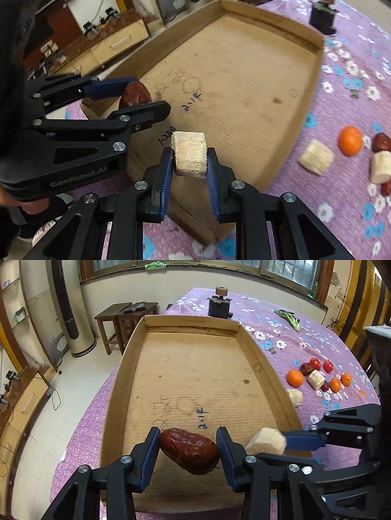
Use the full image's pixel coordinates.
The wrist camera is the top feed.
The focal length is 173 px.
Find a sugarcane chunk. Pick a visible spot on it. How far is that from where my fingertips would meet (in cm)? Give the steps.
Where the fingertips would meet: at (188, 155), depth ≈ 12.9 cm
Sugarcane chunk: at (190, 157), depth ≈ 10.5 cm
Ahead = object depth - fingertip depth = 10.5 - 12.9 = -2.4 cm
Right of the fingertips ≈ 0.0 cm
Down from the fingertips ≈ -0.6 cm
Distance = √(ahead² + right² + down²) = √((-2.4)² + 0.0² + (-0.6)²) = 2.5 cm
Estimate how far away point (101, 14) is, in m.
1.540
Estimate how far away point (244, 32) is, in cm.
26.2
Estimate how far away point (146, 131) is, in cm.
18.6
